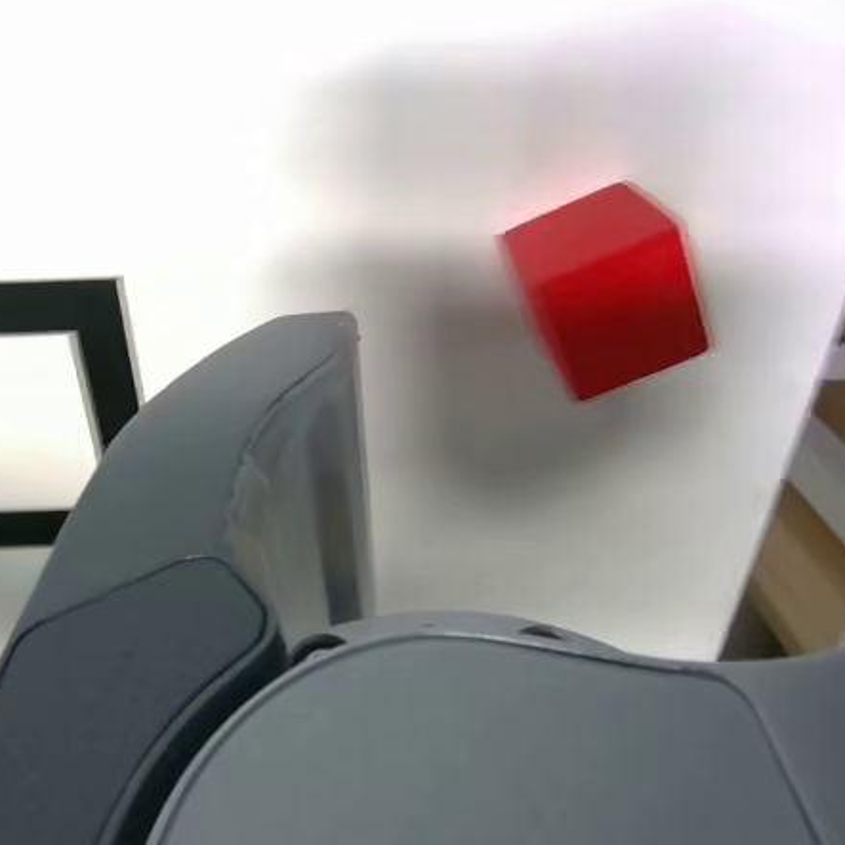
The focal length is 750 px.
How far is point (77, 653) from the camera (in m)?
0.070
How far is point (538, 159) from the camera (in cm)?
21.1
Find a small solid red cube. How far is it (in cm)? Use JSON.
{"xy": [601, 264], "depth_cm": 18.5}
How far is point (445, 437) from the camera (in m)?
0.258
